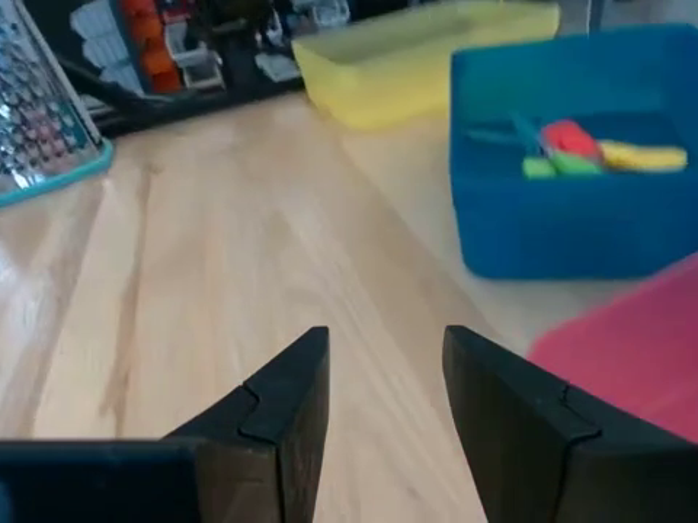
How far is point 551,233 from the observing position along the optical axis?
0.786 ft

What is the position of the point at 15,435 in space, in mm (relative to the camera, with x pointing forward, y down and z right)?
(230, 87, -167)

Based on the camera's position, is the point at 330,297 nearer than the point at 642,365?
No

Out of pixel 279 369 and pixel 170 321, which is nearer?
pixel 279 369

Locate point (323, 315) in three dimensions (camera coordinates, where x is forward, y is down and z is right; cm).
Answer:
(26.7, 3.1, -1.5)

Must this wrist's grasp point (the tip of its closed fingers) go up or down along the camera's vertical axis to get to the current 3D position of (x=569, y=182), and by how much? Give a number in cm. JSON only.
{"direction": "up", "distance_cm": 5.6}

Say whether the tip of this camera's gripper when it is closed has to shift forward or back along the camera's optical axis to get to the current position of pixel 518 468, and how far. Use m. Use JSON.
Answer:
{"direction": "back", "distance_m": 0.038}

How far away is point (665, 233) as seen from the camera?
0.228 meters

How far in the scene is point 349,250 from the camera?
1.040ft

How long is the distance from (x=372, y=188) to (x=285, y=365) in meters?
0.316

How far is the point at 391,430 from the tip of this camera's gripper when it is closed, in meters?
0.107

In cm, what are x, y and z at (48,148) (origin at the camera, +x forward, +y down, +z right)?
(49.4, -12.0, -32.1)

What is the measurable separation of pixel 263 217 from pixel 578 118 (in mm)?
292

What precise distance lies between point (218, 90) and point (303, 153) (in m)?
0.244

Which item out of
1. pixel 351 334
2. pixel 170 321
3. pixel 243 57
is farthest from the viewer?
pixel 243 57

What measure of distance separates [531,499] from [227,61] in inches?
25.33

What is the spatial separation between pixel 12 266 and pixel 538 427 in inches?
17.04

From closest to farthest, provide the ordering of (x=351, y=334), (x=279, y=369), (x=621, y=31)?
(x=279, y=369) < (x=351, y=334) < (x=621, y=31)

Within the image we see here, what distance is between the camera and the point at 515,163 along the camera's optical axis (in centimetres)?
37.5

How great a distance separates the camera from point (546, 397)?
0.230ft

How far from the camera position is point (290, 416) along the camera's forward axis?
0.064 meters

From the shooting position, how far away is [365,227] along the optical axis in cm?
33.9

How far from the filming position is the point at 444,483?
0.180 meters

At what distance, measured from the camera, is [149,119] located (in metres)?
0.616

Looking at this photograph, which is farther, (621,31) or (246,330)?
(621,31)

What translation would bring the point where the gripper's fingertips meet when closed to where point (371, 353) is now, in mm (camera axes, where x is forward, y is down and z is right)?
(128, 27, 3)

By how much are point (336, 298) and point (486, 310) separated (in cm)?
8.4
